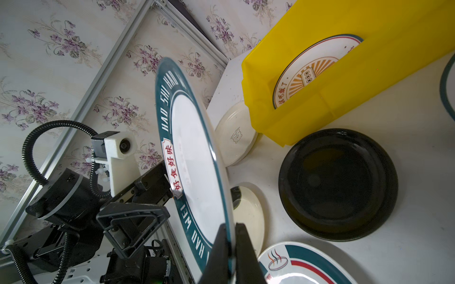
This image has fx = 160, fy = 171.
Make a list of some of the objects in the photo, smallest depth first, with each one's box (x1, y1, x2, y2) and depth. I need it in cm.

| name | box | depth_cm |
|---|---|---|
| yellow bag | [242, 0, 455, 146] | 18.2 |
| black plate | [279, 129, 398, 241] | 22.9 |
| cream plate | [259, 242, 357, 284] | 23.4 |
| cream plate | [233, 186, 264, 256] | 32.4 |
| cream plate | [215, 101, 257, 166] | 46.9 |

